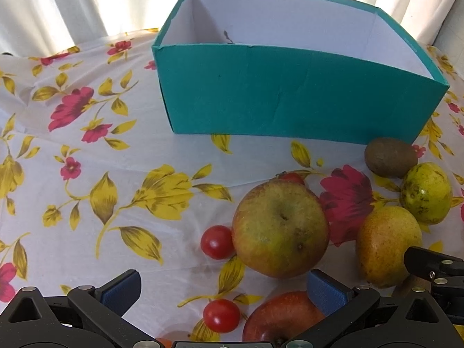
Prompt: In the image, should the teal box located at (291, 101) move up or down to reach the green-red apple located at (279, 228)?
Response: down

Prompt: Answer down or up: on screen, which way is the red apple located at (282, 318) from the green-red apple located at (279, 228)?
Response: down

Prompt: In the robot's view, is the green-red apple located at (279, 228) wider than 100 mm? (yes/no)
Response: no

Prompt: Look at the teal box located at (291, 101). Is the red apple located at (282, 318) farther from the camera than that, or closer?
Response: closer

